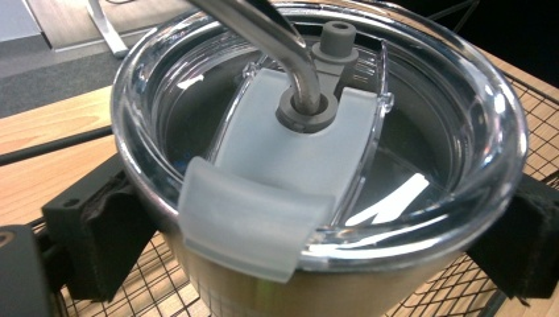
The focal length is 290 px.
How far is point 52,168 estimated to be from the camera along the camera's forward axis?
0.233 meters

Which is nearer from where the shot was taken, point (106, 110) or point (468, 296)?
point (468, 296)

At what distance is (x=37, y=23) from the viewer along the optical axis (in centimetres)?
138.4

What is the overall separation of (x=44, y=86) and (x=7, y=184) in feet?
4.104

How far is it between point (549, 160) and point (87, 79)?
1.479m

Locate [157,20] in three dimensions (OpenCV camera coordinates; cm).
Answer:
(-67.9, -76.7, 158.0)

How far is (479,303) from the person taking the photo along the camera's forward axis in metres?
0.201

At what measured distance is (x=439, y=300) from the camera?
0.653 feet

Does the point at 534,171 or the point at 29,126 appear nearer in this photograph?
the point at 29,126

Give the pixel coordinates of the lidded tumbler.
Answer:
[317, 164]

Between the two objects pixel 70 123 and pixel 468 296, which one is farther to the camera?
pixel 70 123

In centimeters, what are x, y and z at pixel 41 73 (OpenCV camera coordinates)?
(-101.5, -36.3, 120.9)

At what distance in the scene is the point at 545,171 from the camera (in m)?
0.287

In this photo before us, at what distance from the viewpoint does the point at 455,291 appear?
204 mm

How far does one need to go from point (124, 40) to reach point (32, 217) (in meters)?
1.503

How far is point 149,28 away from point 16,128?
4.932ft

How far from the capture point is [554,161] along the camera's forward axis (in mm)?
297

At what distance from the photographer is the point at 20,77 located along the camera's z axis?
1.182m
